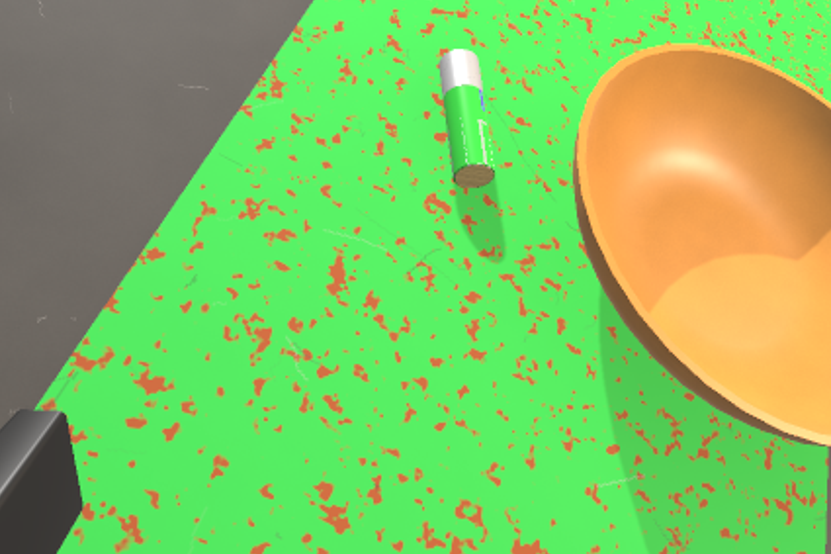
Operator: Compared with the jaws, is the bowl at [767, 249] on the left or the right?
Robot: Right
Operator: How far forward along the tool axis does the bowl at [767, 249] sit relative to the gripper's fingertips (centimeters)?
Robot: 20.6 centimeters
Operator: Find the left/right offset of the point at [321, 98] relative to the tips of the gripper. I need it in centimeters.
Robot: Left: 4.6 centimeters
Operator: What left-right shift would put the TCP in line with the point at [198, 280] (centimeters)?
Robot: Left: 7.4 centimeters
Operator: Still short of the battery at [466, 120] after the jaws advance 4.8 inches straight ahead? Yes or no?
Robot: Yes
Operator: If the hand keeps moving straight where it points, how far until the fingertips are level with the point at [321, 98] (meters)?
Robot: 0.191 meters
